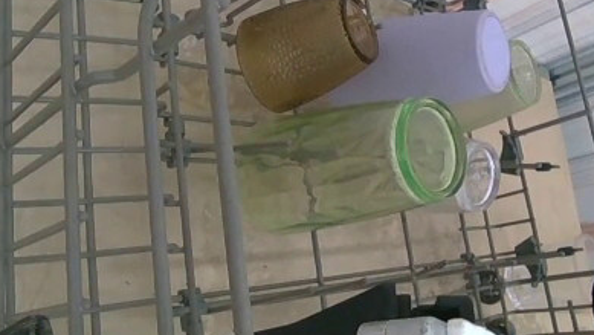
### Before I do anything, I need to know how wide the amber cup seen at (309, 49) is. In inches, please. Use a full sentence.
Edge to edge, the amber cup seen at (309, 49) spans 2.5 inches.

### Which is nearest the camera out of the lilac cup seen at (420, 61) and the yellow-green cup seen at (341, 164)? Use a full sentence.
Comparing the lilac cup seen at (420, 61) and the yellow-green cup seen at (341, 164), the smaller distance from the camera belongs to the yellow-green cup.

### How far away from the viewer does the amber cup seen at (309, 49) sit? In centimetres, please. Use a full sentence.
Seen from the camera, the amber cup seen at (309, 49) lies at a depth of 39.0 centimetres.

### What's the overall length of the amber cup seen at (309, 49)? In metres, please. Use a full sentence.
Measured along its longest side, the amber cup seen at (309, 49) is about 0.096 metres.

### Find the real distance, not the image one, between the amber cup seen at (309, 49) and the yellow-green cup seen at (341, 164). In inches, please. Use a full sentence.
The estimated distance from the yellow-green cup seen at (341, 164) to the amber cup seen at (309, 49) is 3.5 inches.

